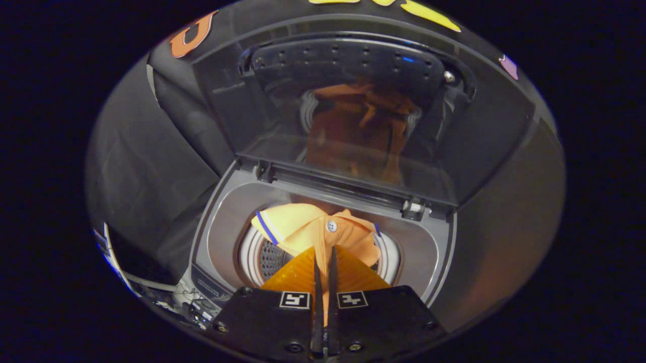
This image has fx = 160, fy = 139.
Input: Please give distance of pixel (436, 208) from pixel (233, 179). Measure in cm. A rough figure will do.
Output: About 31 cm.
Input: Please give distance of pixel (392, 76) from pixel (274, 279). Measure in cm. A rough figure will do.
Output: About 19 cm.
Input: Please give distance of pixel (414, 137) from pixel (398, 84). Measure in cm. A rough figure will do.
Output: About 6 cm.
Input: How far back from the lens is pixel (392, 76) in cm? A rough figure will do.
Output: About 9 cm.
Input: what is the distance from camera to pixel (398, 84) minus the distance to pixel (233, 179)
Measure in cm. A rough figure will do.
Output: About -13 cm.
